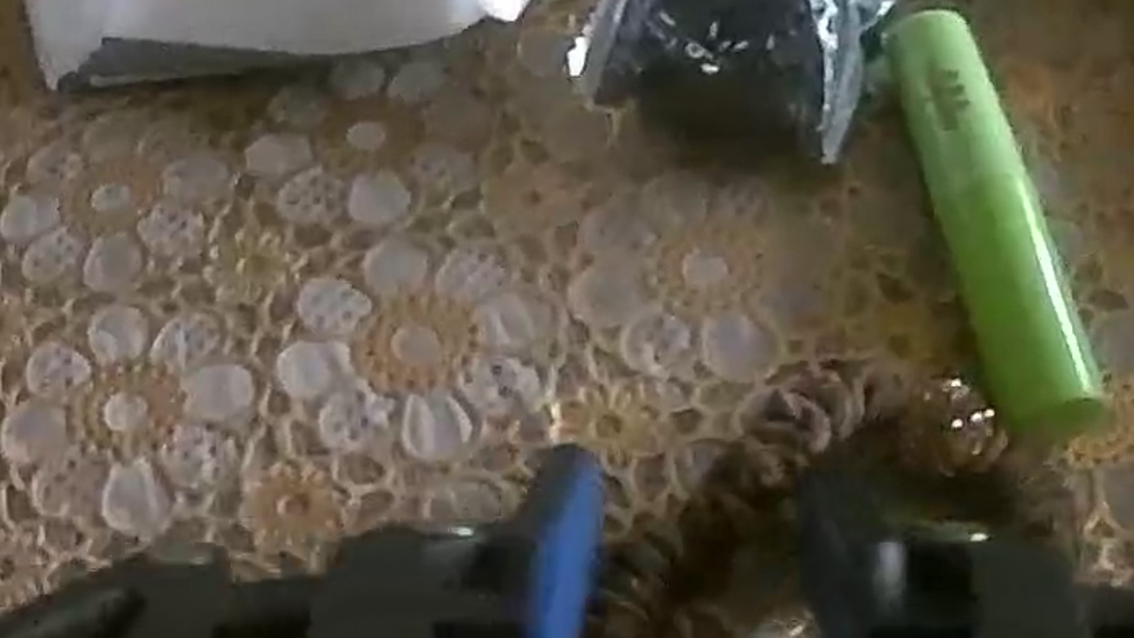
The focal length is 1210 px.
The depth of the light green plastic tube at <992, 218> is 191 mm.
For the light green plastic tube at <992, 218>, the width is 17 mm.
